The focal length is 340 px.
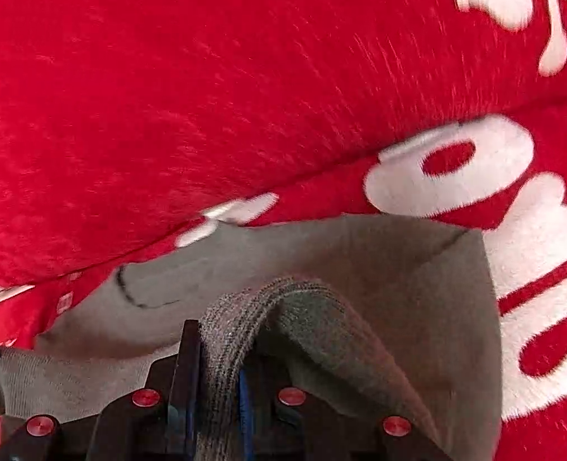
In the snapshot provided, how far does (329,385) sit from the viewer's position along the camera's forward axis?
0.386 feet

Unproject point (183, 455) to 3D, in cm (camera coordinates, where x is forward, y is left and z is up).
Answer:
(6.1, 2.0, -4.9)

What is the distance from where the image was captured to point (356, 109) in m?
0.185

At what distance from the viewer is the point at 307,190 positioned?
0.816 feet

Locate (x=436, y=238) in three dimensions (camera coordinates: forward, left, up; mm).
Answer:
(181, -87, -4)

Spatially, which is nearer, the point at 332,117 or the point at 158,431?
the point at 158,431

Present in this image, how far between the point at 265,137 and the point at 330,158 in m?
0.047

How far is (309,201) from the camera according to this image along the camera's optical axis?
24.5 cm

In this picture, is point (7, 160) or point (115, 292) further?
point (115, 292)

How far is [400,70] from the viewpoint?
0.162m

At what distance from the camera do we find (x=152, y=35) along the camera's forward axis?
0.501 ft

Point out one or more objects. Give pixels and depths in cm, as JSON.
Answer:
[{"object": "garment", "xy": [403, 266], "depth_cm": 18.3}]

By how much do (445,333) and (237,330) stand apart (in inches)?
4.34

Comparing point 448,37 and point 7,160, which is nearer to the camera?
point 448,37

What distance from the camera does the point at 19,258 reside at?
322 mm

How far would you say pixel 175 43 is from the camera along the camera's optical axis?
156 millimetres

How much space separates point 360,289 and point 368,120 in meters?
0.097

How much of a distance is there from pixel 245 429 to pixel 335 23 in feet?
0.549
